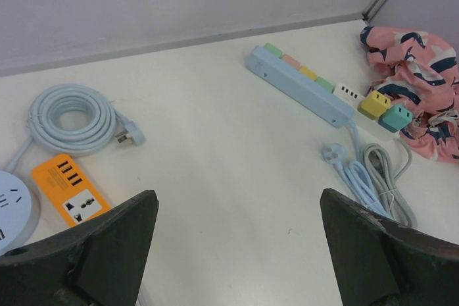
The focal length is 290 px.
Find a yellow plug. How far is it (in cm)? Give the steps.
Pixel: (376, 103)
Edges: (366, 97), (382, 113)
Size in the image = sqrt((382 - 366)^2 + (113 - 97)^2) = 23 px
Actual size ≈ 4.5 cm
Distance from the camera = focal length * actual size / size in the image = 290 * 4.5 / 23 = 56.7 cm
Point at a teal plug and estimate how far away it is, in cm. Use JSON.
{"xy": [395, 118], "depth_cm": 53.7}
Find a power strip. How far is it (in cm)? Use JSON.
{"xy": [60, 179], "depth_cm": 35.8}
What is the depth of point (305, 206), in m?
0.476
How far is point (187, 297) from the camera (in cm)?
37.1
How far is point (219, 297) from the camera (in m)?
0.381
